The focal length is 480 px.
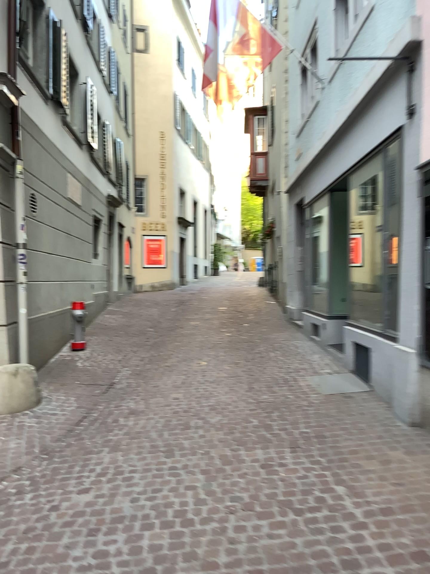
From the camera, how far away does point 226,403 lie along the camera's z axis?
470 cm

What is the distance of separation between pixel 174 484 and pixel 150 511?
1.08ft

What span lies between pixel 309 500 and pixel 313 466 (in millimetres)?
440

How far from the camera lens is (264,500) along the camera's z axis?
9.30ft

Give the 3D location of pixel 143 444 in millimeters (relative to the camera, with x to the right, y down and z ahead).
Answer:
(-575, 1325, 3910)

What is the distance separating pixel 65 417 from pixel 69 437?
1.76 feet

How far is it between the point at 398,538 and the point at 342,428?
148 centimetres

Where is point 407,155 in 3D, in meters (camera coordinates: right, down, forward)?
(1.62, -1.05, 4.03)

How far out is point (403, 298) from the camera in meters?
4.03

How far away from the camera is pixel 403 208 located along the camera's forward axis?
4055 mm

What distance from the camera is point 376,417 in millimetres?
4023

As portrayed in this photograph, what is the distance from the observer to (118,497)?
10.0 ft

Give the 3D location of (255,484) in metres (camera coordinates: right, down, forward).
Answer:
(0.26, 1.28, 3.04)

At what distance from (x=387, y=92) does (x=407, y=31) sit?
61cm

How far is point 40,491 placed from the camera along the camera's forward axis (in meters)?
3.26

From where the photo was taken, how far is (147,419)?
4.48 m

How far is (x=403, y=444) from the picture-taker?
3.49 metres
